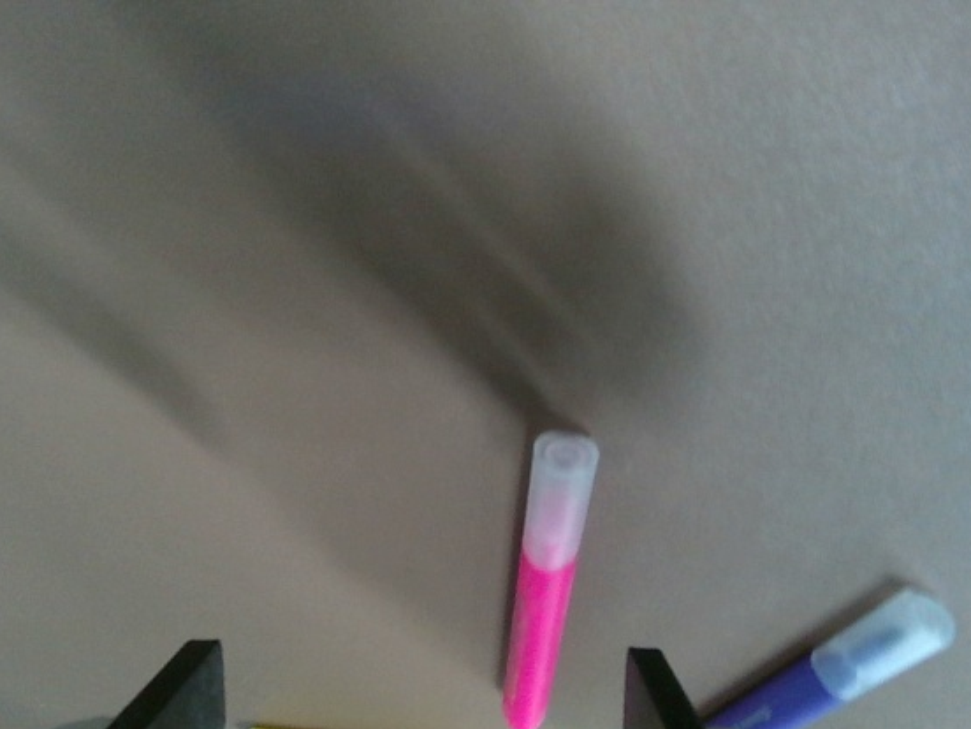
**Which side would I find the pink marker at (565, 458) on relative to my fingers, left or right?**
Right

